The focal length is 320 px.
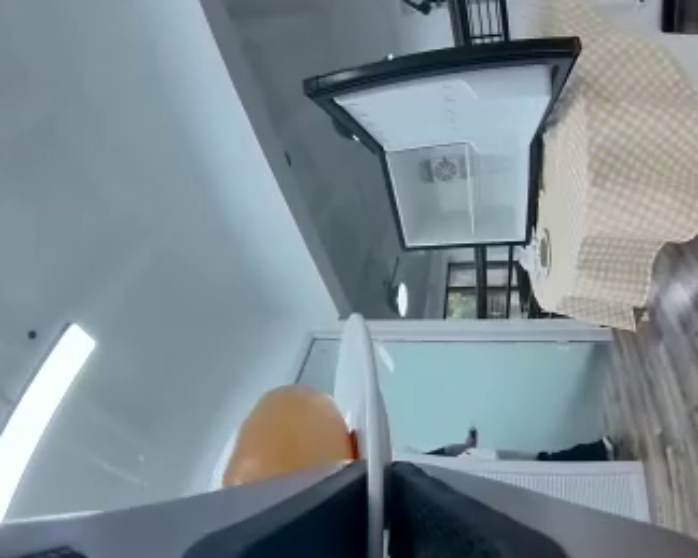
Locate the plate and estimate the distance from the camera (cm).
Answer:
(378, 464), 9.4 cm

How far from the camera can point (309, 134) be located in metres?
3.732

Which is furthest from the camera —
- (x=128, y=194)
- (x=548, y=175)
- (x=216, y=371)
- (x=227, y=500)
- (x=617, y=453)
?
(x=216, y=371)

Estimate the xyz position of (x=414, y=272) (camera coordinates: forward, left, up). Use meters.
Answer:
(5.600, -1.144, 0.121)

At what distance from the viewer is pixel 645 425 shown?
4.244 ft

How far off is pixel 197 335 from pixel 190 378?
42.3cm

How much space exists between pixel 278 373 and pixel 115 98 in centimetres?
235.3

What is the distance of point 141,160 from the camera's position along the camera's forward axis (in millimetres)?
2197

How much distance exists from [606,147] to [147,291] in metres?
3.076

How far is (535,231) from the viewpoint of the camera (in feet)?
3.326

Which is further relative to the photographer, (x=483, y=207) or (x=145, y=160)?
(x=145, y=160)

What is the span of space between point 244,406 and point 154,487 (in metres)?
0.957

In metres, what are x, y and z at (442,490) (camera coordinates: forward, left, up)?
(0.077, -0.025, -0.058)

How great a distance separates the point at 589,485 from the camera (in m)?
1.309

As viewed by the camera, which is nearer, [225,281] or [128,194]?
[128,194]

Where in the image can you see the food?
[283, 436]

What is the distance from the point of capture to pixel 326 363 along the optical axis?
256.8 centimetres

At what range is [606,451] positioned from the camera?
4.989ft

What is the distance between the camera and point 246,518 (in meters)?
0.064
